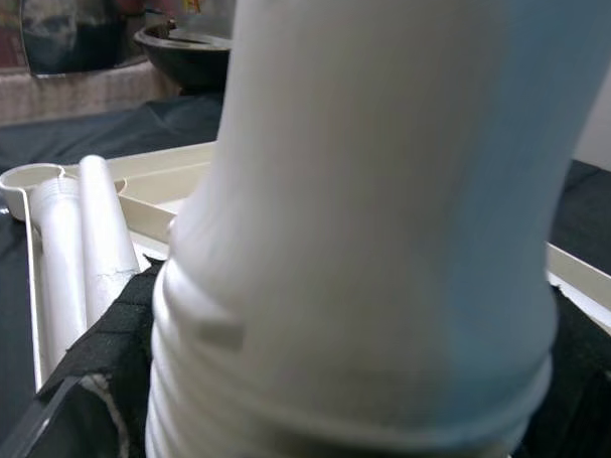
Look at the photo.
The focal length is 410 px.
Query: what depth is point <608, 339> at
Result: ~6.7 cm
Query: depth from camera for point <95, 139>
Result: ~56.1 cm
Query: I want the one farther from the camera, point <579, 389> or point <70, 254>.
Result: point <70, 254>
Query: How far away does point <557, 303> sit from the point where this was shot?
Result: ~7.5 cm
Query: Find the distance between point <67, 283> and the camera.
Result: ~24.9 cm
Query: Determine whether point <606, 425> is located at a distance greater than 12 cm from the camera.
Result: no
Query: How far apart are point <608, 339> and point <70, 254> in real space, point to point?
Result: ~29.1 cm
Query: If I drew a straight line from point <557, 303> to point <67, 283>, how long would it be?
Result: ~25.8 cm
